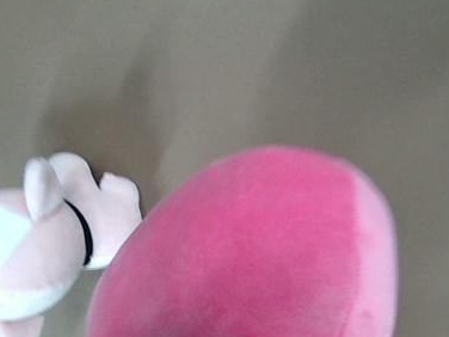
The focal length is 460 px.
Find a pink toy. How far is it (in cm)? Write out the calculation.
Position in the image: (265, 261)
Opposite edges: (92, 302), (395, 284)
Size in pixels = sqrt((395 - 92)^2 + (302 - 284)^2) = 304 px
Actual size ≈ 11.5 cm
Depth = focal length * actual size / size in pixels = 460 * 11.5 / 304 = 17.4 cm
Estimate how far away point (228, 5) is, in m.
0.42
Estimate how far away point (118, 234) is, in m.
0.43
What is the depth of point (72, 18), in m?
0.42
